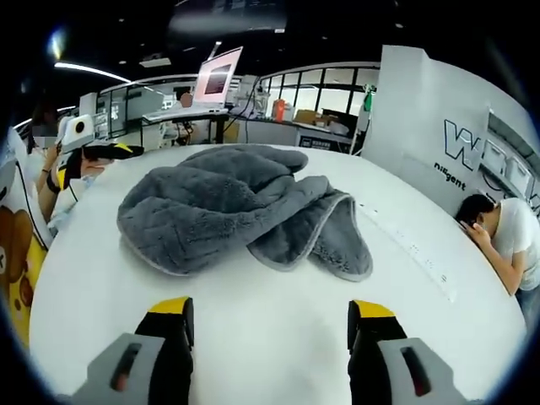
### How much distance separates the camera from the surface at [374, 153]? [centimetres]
Roughly 220 cm.

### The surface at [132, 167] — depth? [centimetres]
Roughly 36 cm.

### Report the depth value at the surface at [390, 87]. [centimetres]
Roughly 160 cm.

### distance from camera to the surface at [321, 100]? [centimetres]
Roughly 357 cm.

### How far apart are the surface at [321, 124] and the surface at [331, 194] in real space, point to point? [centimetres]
Roughly 276 cm.

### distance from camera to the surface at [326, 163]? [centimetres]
Roughly 59 cm.

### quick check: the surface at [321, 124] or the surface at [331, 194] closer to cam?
The surface at [331, 194].

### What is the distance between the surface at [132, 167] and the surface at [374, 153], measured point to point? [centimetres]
Roughly 276 cm.

